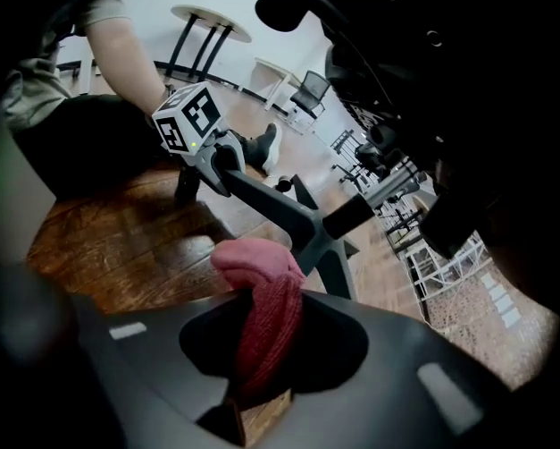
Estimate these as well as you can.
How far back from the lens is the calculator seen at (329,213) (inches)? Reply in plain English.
This image doesn't seem to have a calculator in it.
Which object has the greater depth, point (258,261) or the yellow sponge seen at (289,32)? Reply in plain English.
I don't see any yellow sponge in this image.
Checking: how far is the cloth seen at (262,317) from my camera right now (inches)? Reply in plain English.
Relative to the camera, the cloth seen at (262,317) sits at a depth of 3.2 inches.
